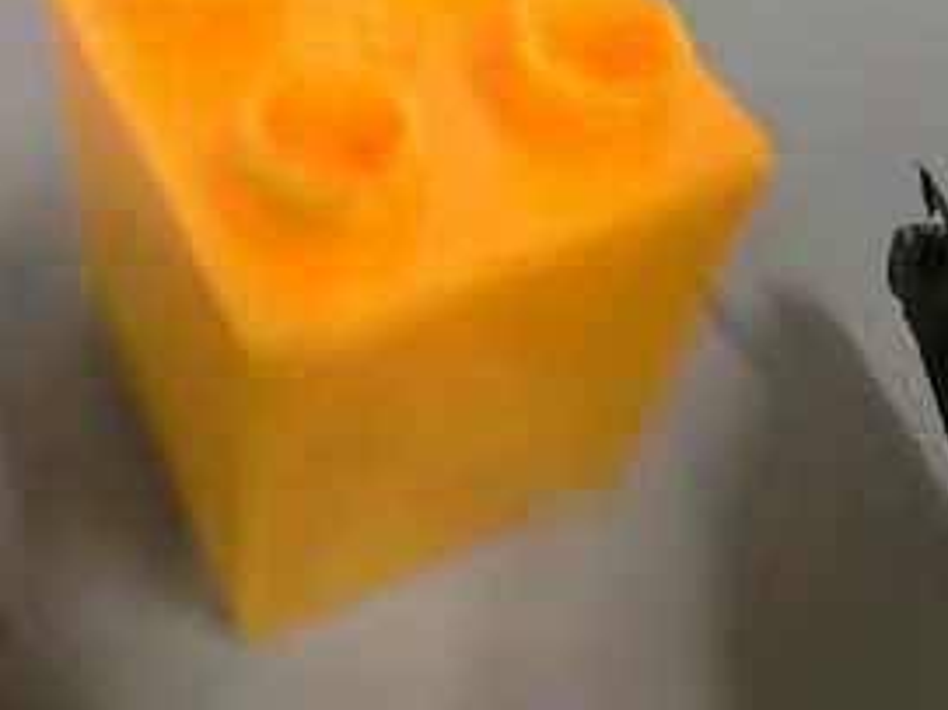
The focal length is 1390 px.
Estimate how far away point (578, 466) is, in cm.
9.3
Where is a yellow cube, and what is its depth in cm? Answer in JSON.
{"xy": [393, 211], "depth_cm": 7.3}
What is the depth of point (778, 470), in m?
0.10
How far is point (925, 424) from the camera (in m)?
0.10
